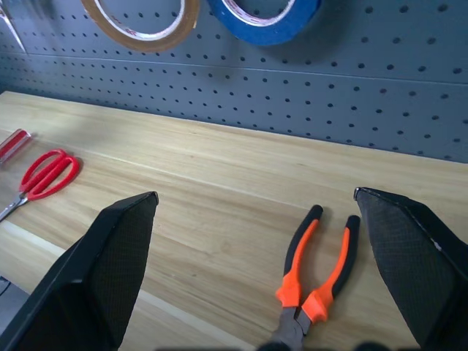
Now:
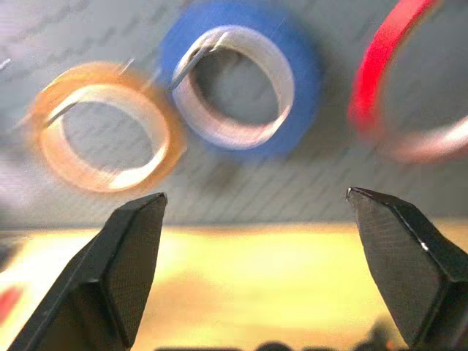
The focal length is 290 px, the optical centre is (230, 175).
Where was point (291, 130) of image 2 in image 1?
[294, 19]
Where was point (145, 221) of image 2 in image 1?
on the gripper
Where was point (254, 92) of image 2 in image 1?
out of view
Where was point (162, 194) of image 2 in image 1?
on the gripper
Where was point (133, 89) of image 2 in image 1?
out of view
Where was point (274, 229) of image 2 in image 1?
[259, 133]
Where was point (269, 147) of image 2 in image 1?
[272, 34]
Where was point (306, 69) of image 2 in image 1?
out of view
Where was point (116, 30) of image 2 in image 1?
out of view
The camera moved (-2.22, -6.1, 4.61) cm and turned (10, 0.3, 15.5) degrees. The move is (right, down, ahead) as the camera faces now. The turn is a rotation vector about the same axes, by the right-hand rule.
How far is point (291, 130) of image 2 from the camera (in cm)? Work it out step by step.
Match in image 1: (294, 19)
Lens distortion: small
Corrected for the turn = (294, 19) rotated by (-10, -0.3, -15.5) degrees = (253, 69)
Disparity in y = 69 − 130 = -61 px
Pixels from centre = 69 − 175 = -106 px
Depth = (focal length × move down − pixels from centre × move ahead) / disparity = (290 × (-6.1) − (-106) × 4.61) / (-61) = (-1769 − (-488.66)) / (-61) = -1280.34 / (-61) = 21.0 cm
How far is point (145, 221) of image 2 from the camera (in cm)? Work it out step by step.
Match in image 1: it moves with the camera, so can't triangulate
Estimated depth ≈ 8.5 cm
